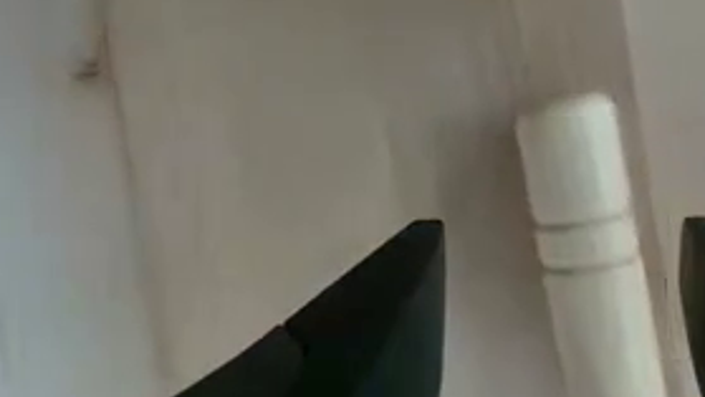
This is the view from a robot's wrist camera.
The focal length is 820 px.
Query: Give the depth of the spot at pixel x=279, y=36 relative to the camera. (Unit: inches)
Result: 5.7in
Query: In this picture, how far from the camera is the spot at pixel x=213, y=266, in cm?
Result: 15.2cm
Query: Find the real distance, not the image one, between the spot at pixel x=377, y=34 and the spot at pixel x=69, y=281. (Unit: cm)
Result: 7.0cm
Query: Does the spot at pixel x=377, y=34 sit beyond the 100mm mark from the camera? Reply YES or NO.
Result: YES
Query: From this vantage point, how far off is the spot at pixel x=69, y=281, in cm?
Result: 15.8cm
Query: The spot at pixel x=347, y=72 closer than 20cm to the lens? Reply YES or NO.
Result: YES
